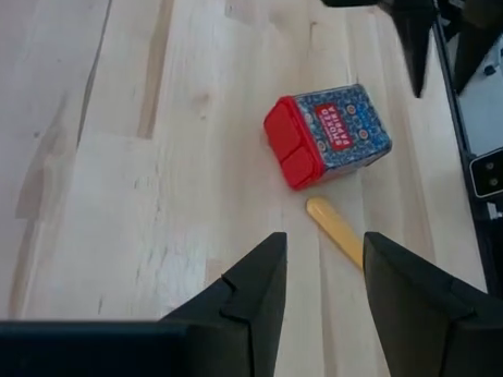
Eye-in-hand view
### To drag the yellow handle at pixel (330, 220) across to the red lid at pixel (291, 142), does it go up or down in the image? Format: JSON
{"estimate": "up"}

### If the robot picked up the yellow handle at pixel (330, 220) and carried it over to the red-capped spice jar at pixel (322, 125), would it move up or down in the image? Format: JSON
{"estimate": "up"}

